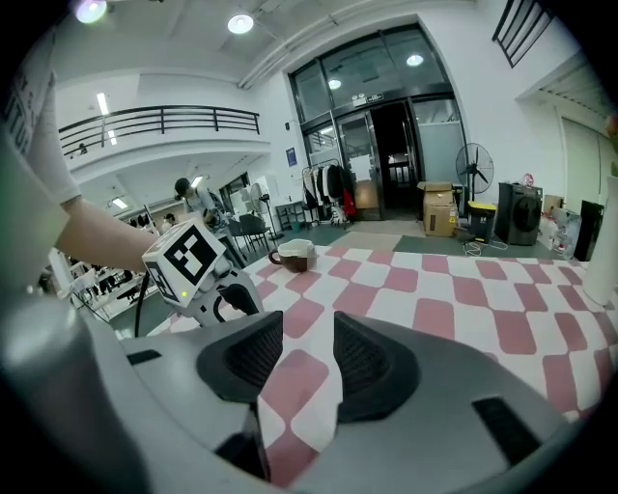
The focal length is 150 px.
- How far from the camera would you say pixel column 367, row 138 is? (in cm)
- roughly 255.6 cm
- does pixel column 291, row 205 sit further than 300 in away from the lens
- no
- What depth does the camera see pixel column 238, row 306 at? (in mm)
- roughly 238 mm
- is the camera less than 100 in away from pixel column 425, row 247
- yes
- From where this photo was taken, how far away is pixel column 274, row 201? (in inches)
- roughly 160.9 in
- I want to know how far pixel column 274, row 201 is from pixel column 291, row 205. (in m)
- roughly 0.605 m
